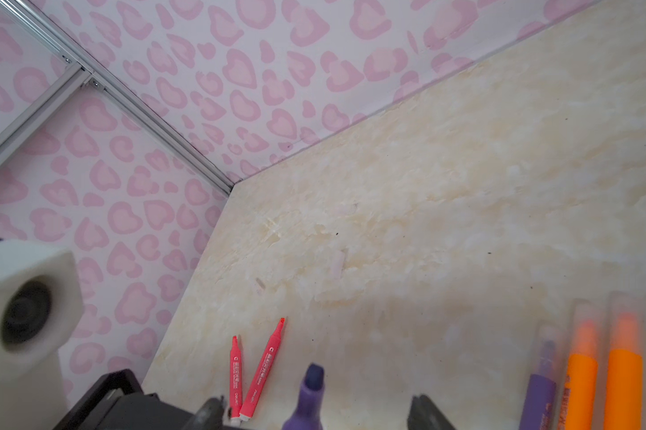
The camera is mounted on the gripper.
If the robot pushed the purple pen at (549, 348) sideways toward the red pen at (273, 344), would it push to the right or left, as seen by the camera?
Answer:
left
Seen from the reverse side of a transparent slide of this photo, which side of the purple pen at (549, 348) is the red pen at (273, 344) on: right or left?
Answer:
right
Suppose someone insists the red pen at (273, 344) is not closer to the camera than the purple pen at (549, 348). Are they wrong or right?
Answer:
right
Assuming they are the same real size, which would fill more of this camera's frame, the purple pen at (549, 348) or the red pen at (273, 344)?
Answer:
the purple pen
